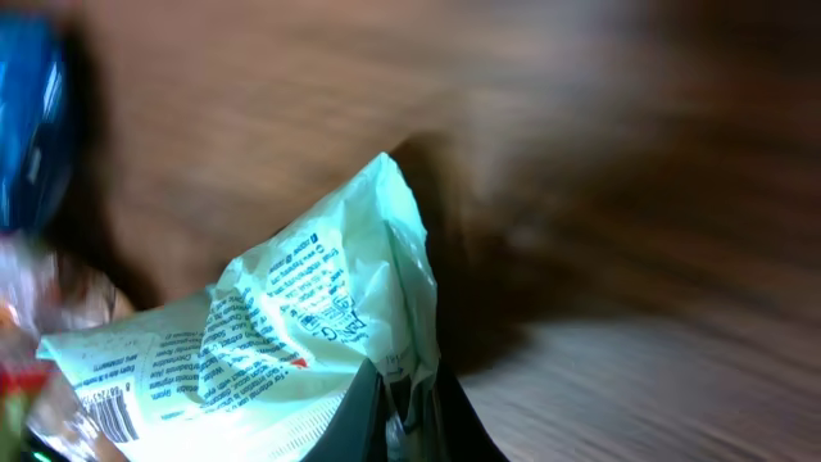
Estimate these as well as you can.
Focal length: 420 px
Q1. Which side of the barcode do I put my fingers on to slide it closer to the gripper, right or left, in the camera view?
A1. Left.

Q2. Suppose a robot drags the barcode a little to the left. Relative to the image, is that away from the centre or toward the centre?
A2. Away from the centre.

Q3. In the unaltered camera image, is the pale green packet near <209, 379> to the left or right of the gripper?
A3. Left.

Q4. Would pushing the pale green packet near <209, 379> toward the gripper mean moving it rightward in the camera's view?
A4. Yes.

